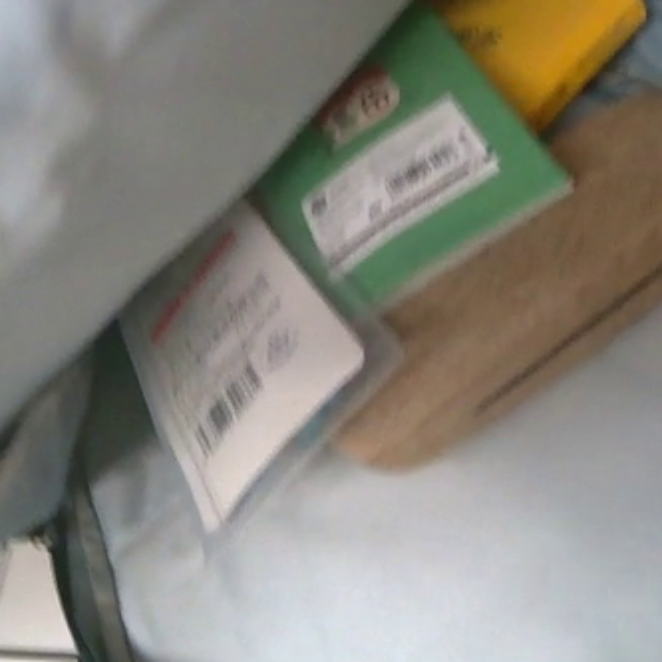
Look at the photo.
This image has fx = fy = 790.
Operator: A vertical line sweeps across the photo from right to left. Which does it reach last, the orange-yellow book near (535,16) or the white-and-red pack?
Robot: The white-and-red pack
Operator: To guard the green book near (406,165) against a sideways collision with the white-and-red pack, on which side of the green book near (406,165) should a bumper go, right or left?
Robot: Left
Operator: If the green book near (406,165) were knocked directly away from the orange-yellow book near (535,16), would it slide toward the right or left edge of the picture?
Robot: Left
